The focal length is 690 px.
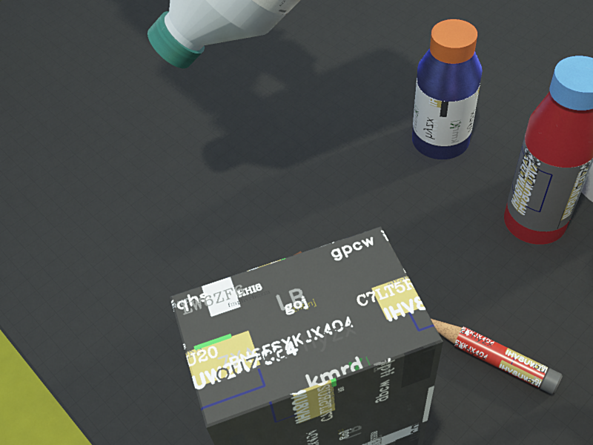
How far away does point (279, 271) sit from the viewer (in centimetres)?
28.9

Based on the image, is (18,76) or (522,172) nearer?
(522,172)

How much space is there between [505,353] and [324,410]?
0.177 metres

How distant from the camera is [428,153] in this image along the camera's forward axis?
525 mm

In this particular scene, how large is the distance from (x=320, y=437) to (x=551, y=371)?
0.174 metres

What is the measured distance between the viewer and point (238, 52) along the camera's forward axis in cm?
62.0

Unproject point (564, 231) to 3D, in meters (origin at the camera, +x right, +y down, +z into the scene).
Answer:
(0.183, 0.006, 0.472)

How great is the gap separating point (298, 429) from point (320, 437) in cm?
2.0

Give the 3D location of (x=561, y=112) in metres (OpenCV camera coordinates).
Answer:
(0.149, -0.062, 0.389)

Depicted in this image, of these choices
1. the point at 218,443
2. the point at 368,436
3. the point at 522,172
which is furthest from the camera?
the point at 522,172

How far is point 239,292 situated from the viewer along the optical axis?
0.284 meters

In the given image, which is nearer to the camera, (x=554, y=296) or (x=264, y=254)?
(x=554, y=296)

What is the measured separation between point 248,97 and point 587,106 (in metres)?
0.289

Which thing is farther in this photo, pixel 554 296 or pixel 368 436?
pixel 554 296

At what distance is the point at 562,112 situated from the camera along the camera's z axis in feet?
1.274

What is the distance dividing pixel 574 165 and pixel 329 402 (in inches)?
9.02

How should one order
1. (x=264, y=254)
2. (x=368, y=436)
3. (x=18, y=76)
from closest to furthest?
(x=368, y=436), (x=264, y=254), (x=18, y=76)

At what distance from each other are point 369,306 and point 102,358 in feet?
0.772

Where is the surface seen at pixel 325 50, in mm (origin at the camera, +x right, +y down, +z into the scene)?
(25, -152, 612)

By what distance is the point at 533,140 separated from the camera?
41.1 cm

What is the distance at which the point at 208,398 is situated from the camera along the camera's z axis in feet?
0.842

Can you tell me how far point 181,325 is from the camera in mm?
276

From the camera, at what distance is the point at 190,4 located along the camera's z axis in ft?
1.161
